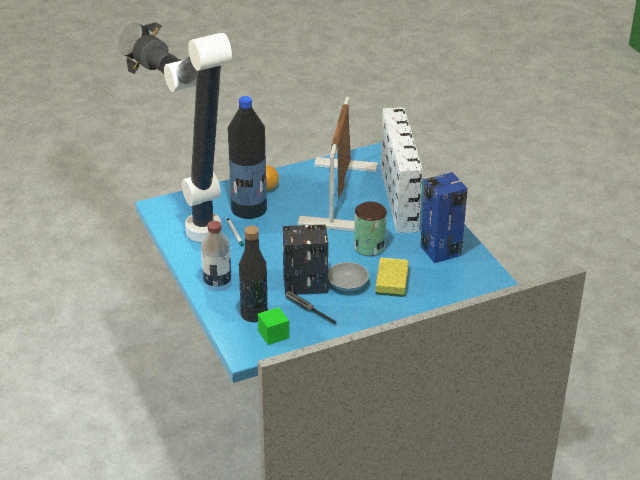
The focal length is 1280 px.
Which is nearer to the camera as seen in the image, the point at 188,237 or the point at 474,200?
the point at 188,237

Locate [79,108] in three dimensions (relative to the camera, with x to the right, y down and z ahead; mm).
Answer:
(-884, -483, 4698)

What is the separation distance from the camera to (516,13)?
531.8 centimetres

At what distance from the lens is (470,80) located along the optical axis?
4.877 m

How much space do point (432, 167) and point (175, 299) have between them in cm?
108.8

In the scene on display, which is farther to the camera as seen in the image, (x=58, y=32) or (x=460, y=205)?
(x=58, y=32)

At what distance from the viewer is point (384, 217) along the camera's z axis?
2939 millimetres

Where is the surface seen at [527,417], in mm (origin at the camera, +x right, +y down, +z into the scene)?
(462, 395, 2847)

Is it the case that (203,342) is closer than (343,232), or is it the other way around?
(343,232)

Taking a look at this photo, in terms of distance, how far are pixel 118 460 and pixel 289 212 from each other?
802mm

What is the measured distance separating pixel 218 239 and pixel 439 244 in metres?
0.515

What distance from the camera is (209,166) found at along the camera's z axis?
2899 millimetres

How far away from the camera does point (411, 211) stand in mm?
3027

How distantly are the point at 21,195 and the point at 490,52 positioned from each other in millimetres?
1941

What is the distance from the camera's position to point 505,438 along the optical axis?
285.8 centimetres

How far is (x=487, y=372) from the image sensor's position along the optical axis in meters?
2.698

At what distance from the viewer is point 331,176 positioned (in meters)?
2.991
